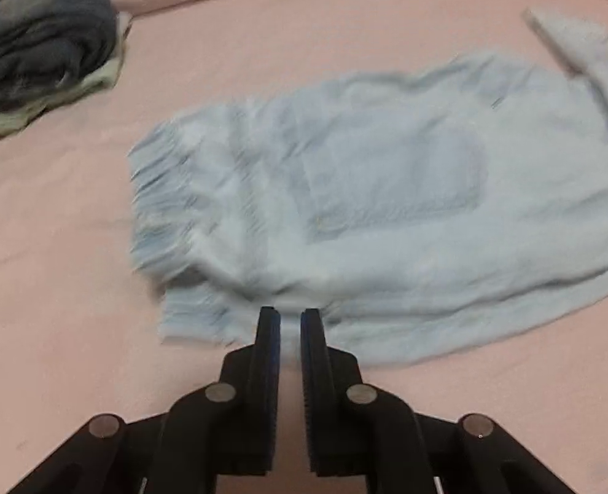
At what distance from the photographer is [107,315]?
0.175 meters

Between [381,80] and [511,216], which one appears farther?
[381,80]

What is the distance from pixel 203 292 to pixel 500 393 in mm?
138

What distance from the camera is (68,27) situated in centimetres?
26.1

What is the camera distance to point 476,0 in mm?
402

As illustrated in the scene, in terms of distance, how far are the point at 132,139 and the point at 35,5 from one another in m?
0.220

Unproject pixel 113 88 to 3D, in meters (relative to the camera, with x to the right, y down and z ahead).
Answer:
(-0.185, -0.152, 0.311)

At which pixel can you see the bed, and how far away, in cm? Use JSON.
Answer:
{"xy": [58, 289], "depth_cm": 18.4}

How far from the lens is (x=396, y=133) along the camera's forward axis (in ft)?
0.675

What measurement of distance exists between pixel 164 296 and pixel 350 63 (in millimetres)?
244

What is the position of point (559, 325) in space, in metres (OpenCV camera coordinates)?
(0.124, 0.040, 0.152)

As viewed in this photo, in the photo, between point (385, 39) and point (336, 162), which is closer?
point (336, 162)

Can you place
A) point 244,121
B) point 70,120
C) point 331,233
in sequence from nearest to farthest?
point 331,233
point 244,121
point 70,120

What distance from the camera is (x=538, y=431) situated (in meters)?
0.126

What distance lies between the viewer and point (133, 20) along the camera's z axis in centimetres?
41.5

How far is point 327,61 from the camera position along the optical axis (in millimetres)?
303

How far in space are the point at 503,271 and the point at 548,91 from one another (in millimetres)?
202

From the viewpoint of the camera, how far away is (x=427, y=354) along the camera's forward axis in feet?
0.485
